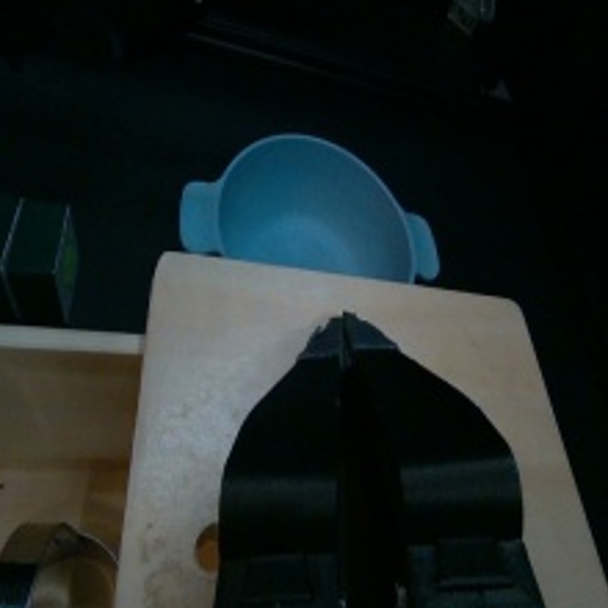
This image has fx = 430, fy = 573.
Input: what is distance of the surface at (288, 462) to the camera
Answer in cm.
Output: 7.6 cm
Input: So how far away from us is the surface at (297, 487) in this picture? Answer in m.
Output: 0.072 m
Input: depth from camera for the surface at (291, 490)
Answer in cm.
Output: 7.2 cm
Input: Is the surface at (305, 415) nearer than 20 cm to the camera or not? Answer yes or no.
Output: yes
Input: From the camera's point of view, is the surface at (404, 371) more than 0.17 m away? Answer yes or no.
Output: no
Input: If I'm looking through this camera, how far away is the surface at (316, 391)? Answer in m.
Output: 0.097 m
